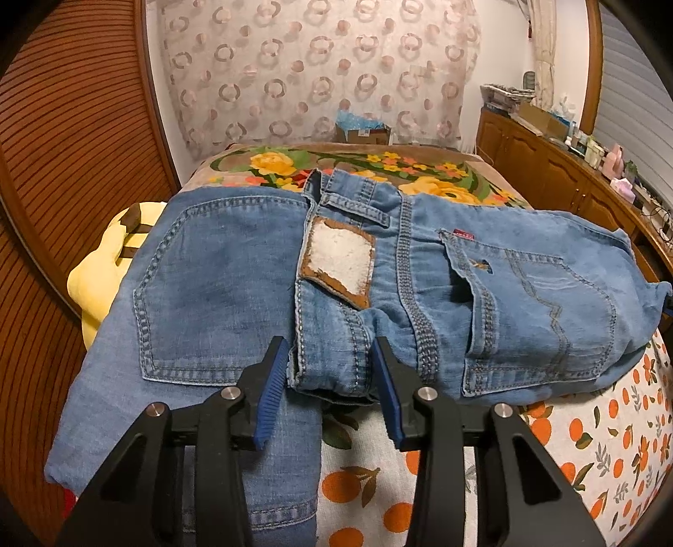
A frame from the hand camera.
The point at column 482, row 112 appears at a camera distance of 58.1 inches.
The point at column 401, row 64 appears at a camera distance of 49.3 inches.
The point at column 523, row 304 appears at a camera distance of 5.8 inches.
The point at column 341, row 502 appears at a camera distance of 4.2 inches.
